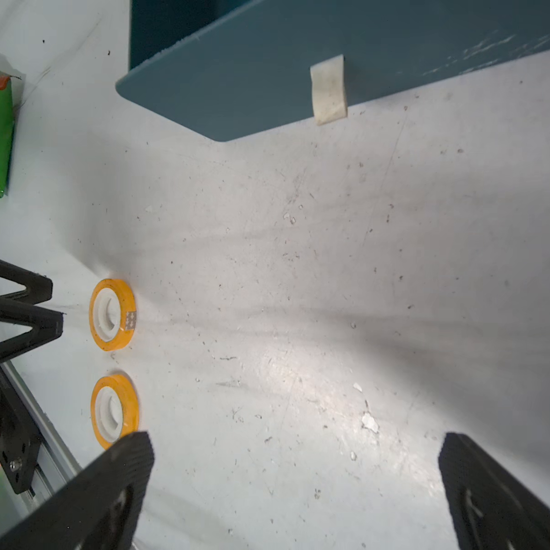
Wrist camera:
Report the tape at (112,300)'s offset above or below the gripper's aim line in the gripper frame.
down by 4.5cm
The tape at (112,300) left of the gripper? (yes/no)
yes
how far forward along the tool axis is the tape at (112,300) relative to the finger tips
roughly 15.8cm
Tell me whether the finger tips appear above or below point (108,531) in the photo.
above
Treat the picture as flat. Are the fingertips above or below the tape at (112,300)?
below
